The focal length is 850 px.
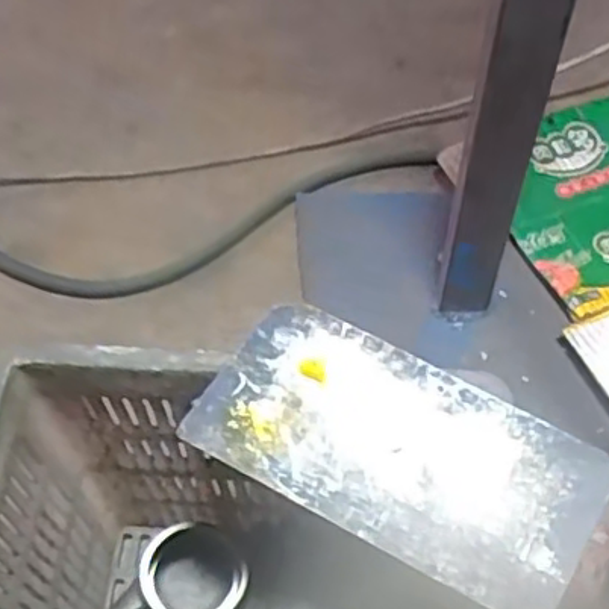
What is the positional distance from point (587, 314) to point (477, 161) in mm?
207

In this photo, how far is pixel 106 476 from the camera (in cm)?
64.2

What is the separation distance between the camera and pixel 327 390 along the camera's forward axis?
504 millimetres

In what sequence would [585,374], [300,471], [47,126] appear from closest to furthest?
[300,471]
[585,374]
[47,126]

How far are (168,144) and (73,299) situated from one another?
8.11 inches

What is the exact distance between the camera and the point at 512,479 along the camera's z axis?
1.535ft

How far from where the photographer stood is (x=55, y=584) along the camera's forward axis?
581 millimetres

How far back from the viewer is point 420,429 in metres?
0.485

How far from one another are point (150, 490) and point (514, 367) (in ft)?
1.146

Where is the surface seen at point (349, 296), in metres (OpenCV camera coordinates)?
(0.044, -0.006, 0.830)

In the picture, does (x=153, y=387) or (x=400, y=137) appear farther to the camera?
(x=400, y=137)

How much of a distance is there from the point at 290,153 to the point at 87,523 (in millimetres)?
484

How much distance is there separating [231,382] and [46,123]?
581 millimetres

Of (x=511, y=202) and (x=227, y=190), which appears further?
(x=227, y=190)

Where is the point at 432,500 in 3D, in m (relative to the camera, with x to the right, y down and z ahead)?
(0.071, 0.109, 0.461)

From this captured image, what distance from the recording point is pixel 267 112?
999 millimetres

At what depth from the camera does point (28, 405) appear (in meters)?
0.550

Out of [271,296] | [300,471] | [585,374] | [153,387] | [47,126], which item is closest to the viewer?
[300,471]

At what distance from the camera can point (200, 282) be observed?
2.881ft

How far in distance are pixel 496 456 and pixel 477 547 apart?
0.188 ft

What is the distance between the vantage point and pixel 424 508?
458 mm

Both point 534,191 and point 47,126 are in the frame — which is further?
point 47,126

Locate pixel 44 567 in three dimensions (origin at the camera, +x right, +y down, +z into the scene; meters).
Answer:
(-0.172, 0.176, 0.569)
